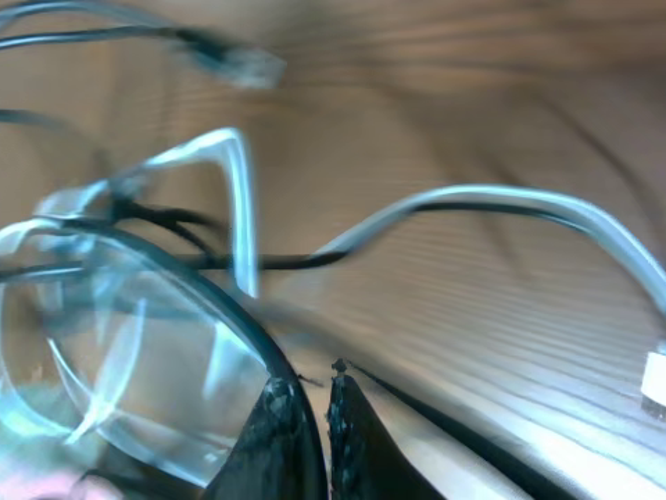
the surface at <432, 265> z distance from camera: 10 in
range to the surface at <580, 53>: 8 in
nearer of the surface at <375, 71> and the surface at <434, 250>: The surface at <434, 250>
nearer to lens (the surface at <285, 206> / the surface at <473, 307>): The surface at <473, 307>
